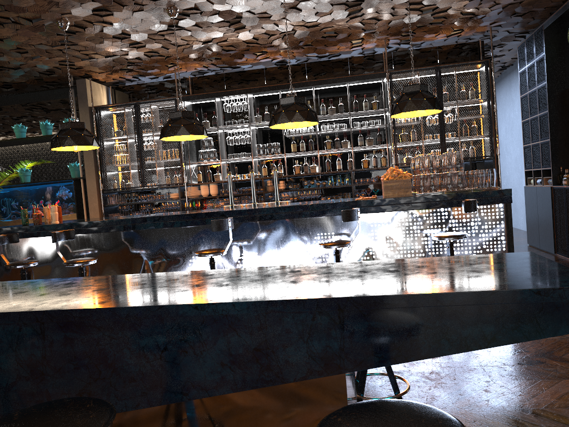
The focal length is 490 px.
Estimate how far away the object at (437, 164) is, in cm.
574.3
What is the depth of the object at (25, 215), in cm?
601.3
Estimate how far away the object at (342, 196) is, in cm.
825.7
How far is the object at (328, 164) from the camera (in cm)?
832.3
